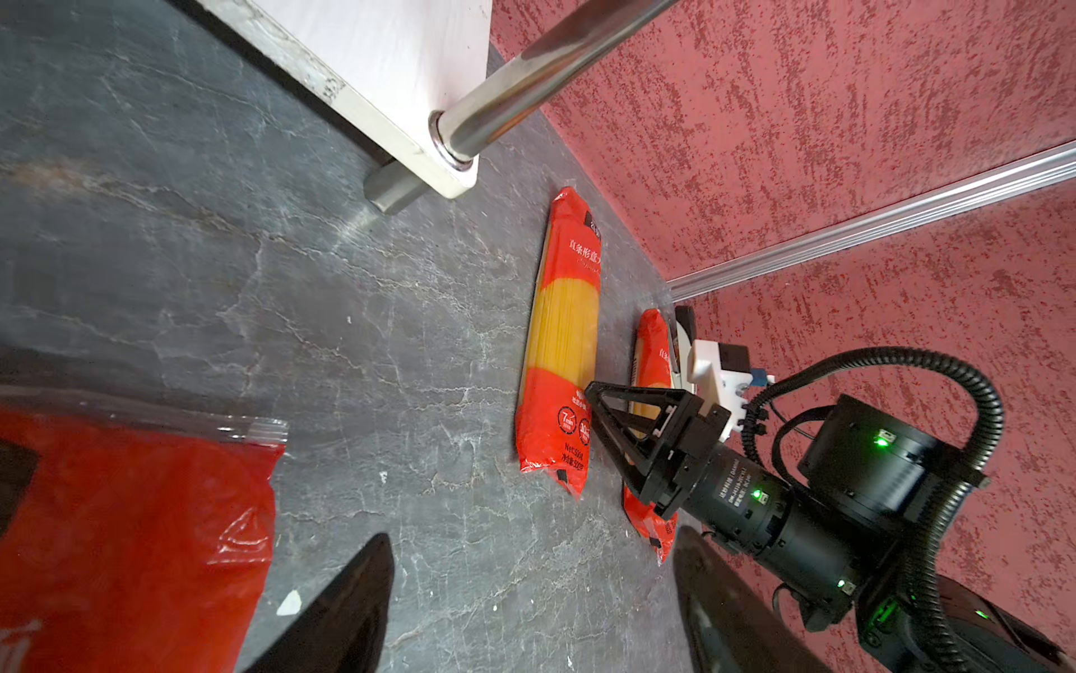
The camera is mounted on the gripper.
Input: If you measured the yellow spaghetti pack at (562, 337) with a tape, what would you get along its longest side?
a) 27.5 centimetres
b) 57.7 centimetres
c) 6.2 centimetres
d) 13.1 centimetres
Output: a) 27.5 centimetres
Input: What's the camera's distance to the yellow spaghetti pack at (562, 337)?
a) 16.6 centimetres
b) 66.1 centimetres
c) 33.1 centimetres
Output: c) 33.1 centimetres
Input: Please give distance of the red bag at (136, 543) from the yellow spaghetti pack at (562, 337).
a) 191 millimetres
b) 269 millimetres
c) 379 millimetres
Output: b) 269 millimetres
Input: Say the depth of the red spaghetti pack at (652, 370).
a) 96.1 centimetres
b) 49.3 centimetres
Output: b) 49.3 centimetres
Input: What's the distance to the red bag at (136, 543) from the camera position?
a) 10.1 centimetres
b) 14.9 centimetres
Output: a) 10.1 centimetres
